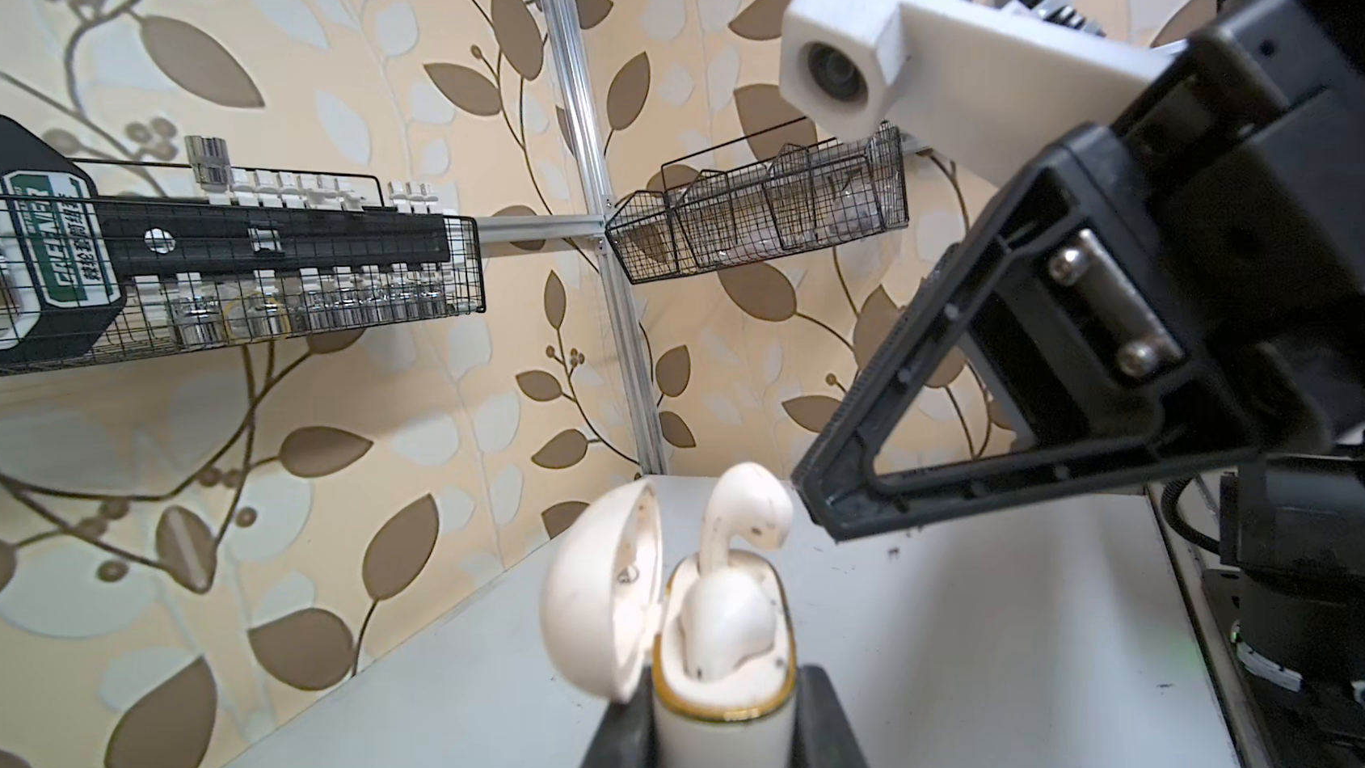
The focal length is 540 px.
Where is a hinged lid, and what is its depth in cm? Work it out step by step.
Position in the image: (600, 613)
Edge pixels: (598, 695), (603, 496)
Size in pixels = √((603 − 598)² + (695 − 496)²) = 199 px
True size ≈ 3.0 cm
Depth = focal length × true size / size in pixels = 540 × 3.0 / 199 = 8.1 cm
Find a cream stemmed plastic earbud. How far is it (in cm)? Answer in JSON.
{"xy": [729, 609], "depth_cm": 8.0}
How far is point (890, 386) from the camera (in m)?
0.116
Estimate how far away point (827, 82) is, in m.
0.146
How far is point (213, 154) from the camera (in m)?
0.377
